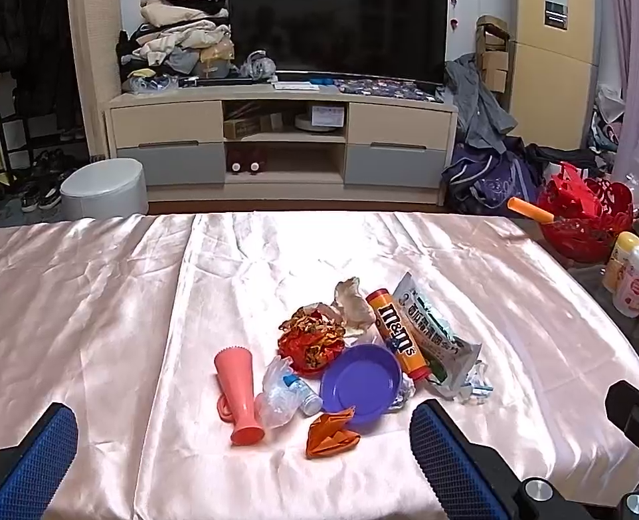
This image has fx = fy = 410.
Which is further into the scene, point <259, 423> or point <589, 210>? Point <589, 210>.
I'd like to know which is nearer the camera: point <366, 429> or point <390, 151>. Point <366, 429>.
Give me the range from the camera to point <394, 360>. Roughly 0.354 m.
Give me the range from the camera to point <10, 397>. Roughly 0.303 m.
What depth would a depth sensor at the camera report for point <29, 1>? Roughly 1.319 m.
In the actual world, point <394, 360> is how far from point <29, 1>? Roughly 2.198 m.
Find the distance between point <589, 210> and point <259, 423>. Roughly 0.670 m.
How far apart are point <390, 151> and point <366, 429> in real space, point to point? Roughly 1.514 m.
